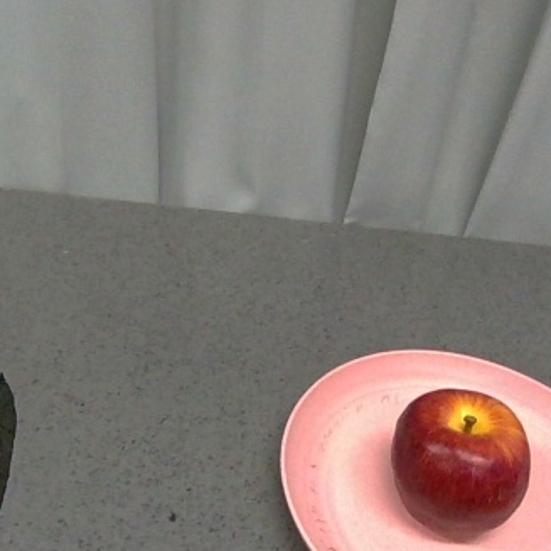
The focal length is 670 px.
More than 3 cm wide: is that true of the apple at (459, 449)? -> Yes.
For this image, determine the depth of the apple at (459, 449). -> Around 36.7 cm.
